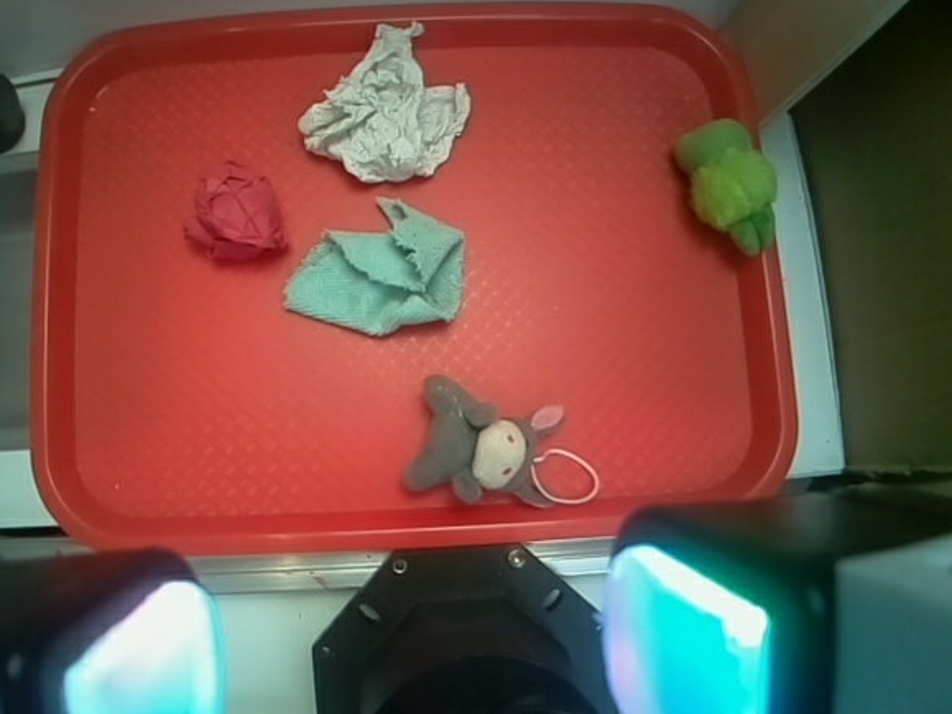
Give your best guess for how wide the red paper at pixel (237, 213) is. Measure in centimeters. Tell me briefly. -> About 4.6 cm, judging by the image.
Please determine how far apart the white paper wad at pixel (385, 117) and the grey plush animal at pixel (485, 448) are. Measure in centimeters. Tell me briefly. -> Roughly 17.0 cm in a straight line.
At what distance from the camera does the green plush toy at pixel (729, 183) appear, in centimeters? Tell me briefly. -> Roughly 26.3 cm.
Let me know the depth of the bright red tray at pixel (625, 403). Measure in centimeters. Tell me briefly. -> Maybe 27.9 cm.
